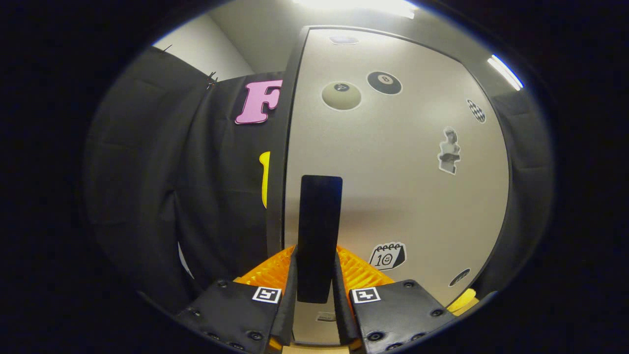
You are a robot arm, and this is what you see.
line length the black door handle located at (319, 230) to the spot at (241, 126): 25.4 in
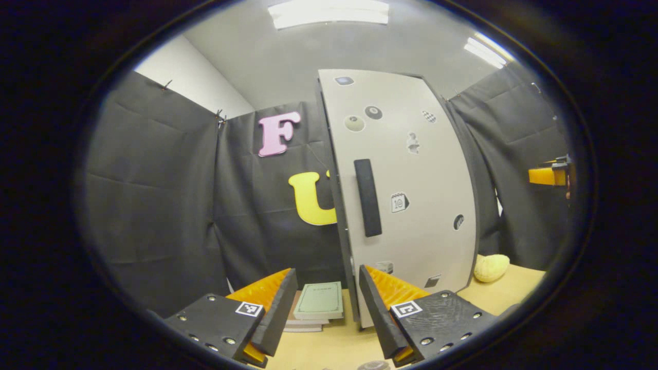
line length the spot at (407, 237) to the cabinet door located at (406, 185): 5.8 in
